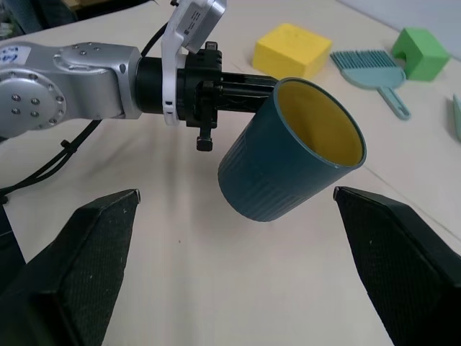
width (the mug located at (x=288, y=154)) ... 0.070m
